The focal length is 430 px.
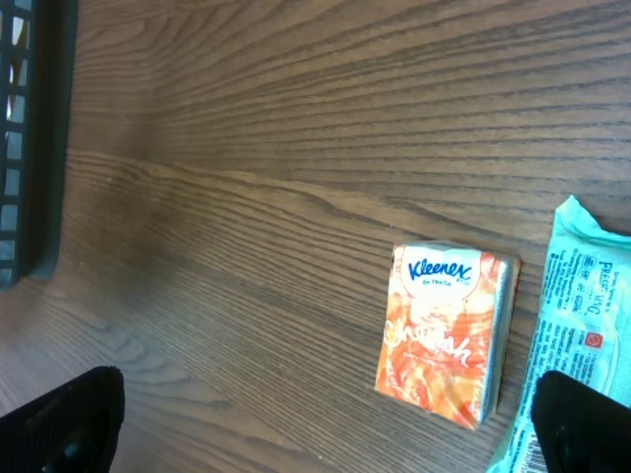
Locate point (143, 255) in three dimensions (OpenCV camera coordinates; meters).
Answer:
(-0.151, 0.017, 0.381)

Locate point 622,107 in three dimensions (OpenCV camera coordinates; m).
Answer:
(0.123, -0.052, 0.164)

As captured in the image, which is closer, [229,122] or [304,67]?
[304,67]

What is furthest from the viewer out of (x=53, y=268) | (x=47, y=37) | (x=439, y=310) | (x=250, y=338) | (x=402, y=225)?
(x=53, y=268)

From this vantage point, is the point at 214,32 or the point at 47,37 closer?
the point at 214,32

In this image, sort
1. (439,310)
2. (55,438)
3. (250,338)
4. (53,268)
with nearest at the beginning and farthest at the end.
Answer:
(55,438), (439,310), (250,338), (53,268)

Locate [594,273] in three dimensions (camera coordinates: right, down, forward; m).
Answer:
(0.101, 0.014, 0.149)

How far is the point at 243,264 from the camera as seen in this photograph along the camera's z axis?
0.301 m

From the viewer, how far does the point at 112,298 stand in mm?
416

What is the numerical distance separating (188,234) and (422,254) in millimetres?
211

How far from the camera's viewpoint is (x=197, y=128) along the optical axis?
0.333 meters

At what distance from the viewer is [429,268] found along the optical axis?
18.7cm

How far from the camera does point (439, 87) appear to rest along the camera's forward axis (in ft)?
0.693

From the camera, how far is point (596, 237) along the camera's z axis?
16.0 centimetres

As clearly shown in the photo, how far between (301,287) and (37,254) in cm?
35.7

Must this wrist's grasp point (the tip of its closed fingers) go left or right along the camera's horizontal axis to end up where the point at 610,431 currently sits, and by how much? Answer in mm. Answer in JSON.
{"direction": "right", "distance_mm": 45}

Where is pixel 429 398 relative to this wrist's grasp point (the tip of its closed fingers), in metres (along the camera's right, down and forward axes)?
(0.047, 0.038, 0.092)

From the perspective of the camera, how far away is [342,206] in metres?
0.248

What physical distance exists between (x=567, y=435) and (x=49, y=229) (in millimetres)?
526

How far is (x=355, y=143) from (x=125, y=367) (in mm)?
308

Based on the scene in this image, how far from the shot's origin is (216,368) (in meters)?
0.320

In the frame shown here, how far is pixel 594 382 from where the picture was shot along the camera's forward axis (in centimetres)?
15.1

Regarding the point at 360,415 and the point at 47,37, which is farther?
the point at 47,37

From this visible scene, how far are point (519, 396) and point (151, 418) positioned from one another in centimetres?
31.1

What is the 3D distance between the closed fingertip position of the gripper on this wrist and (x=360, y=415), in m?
0.162

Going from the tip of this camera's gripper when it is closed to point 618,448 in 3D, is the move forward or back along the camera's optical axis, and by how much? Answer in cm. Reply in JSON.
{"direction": "back", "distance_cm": 2.9}

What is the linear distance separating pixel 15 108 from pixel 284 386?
38.4 centimetres
